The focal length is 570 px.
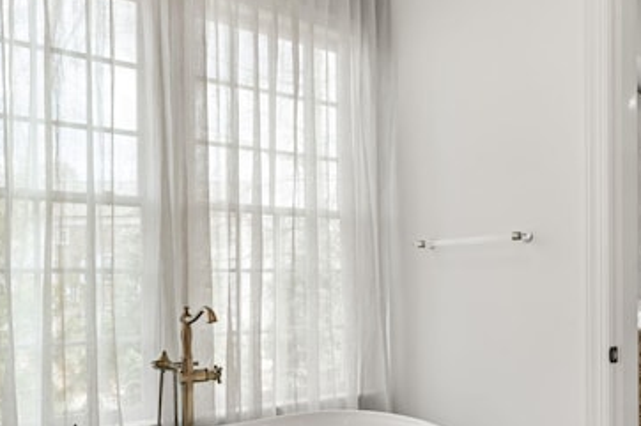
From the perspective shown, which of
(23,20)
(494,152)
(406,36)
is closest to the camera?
(23,20)

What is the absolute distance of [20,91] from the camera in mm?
1967

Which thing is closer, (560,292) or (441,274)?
(560,292)

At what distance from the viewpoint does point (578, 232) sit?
2.09 metres

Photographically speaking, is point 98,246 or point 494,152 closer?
point 98,246

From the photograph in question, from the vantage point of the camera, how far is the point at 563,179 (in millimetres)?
2163

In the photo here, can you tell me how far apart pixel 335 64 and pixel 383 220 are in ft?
2.56

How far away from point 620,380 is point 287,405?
4.27 ft

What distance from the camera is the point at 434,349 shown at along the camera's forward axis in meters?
2.64

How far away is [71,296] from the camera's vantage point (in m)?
1.96

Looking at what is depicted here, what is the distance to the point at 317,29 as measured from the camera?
2.75m

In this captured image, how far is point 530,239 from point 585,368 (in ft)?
1.68

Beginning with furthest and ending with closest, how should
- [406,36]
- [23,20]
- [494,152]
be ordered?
[406,36], [494,152], [23,20]

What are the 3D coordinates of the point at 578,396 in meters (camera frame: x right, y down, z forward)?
(0.92, 0.66, 2.04)

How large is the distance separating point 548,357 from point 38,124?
2045mm

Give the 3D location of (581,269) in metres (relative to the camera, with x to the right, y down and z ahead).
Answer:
(0.92, 0.21, 2.06)

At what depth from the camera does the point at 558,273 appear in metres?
2.15

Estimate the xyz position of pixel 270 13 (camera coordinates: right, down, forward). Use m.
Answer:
(-0.23, -0.87, 2.60)

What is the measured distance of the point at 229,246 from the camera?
2359 millimetres

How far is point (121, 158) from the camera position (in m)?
2.14

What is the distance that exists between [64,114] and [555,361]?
6.61 ft

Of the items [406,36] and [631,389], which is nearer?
[631,389]

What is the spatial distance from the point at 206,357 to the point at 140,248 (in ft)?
1.68
